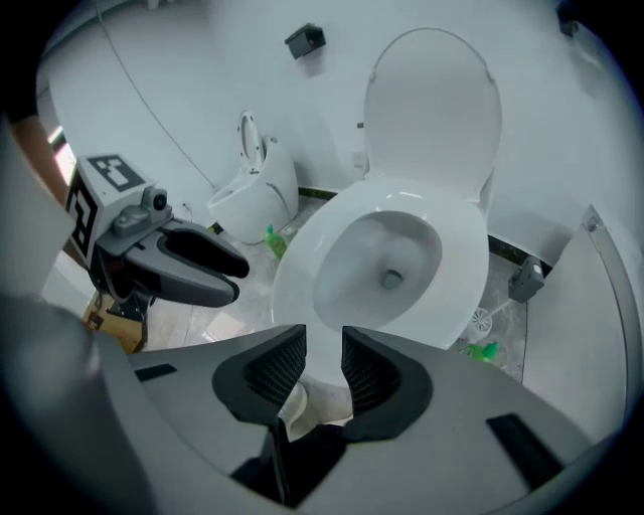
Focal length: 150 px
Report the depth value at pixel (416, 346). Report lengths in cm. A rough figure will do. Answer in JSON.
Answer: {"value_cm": 6}
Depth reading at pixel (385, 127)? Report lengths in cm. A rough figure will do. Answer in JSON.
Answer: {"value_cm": 32}
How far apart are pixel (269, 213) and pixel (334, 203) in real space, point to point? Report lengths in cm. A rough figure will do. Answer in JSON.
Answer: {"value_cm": 68}
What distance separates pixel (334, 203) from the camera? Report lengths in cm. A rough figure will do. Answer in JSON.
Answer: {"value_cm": 36}
